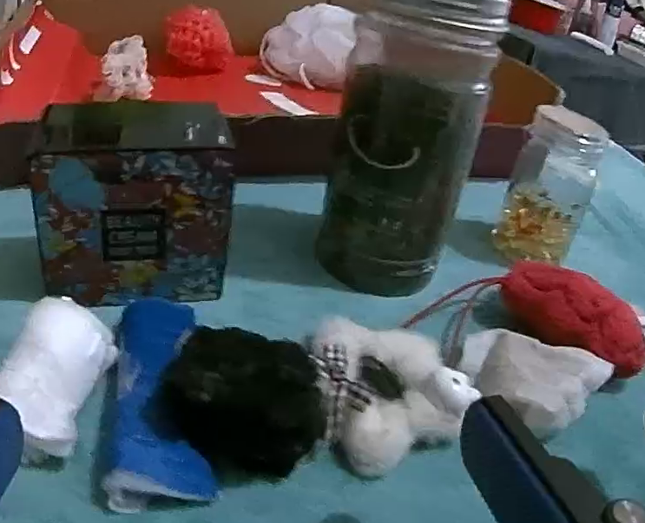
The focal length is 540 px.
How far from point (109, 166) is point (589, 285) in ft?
0.619

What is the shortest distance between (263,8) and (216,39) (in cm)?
9.7

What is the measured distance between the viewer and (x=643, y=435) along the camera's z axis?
176 millimetres

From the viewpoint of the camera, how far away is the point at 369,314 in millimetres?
210

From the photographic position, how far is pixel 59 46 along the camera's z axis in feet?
1.182

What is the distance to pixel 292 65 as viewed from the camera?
424 millimetres

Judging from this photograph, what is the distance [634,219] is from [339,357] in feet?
0.975

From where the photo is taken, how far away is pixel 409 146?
0.608 ft

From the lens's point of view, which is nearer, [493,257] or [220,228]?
[220,228]

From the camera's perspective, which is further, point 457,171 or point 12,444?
point 457,171

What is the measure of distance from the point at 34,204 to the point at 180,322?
0.062 meters

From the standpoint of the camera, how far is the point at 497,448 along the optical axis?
9.7cm

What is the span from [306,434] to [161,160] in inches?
3.61

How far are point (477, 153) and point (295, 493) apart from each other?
0.253 metres

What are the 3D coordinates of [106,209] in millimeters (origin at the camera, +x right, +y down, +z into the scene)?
(-69, -17, 161)

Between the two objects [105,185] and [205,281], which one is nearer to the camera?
[105,185]

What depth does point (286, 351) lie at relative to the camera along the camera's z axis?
5.63 inches

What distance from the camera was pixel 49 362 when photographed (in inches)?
5.02

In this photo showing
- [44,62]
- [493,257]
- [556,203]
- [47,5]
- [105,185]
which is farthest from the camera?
[47,5]

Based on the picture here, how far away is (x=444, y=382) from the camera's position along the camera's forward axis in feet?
0.518

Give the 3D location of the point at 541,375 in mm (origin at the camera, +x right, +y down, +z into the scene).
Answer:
(75, 38, 168)

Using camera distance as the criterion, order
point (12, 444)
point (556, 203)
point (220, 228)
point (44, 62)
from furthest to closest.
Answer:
point (44, 62)
point (556, 203)
point (220, 228)
point (12, 444)

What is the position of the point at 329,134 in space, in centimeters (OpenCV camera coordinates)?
(0.5, -6.7, 27.7)
